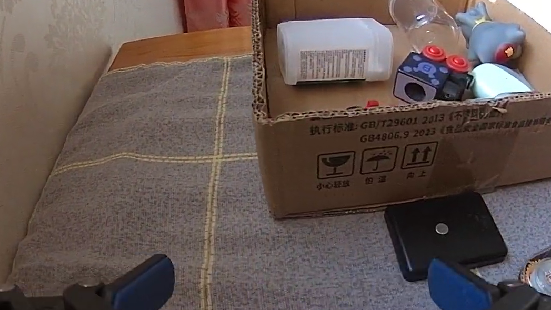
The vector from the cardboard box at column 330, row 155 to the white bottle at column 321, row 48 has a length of 10.9 centimeters.
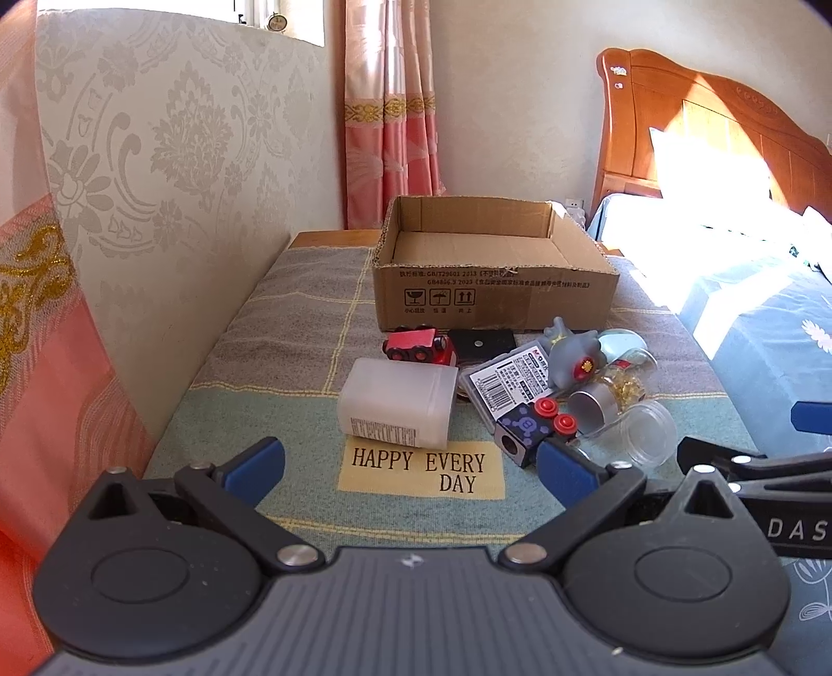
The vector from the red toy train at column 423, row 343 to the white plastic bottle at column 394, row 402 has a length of 5.7 centimeters.
